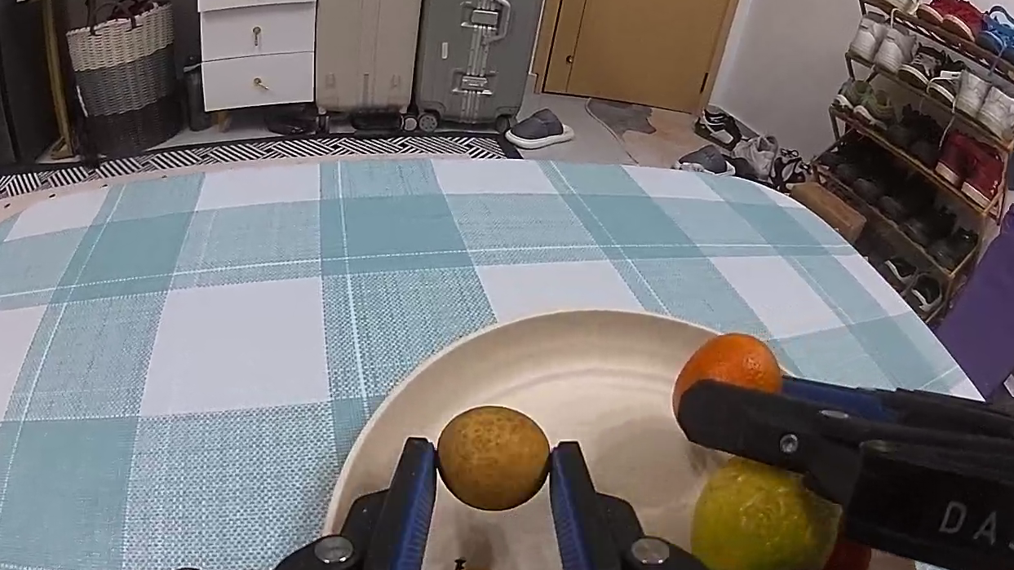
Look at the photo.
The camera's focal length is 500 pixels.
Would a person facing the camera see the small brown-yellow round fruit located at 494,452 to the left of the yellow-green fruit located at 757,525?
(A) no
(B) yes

A

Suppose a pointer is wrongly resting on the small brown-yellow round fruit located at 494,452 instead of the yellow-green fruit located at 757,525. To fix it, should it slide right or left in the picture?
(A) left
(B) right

B

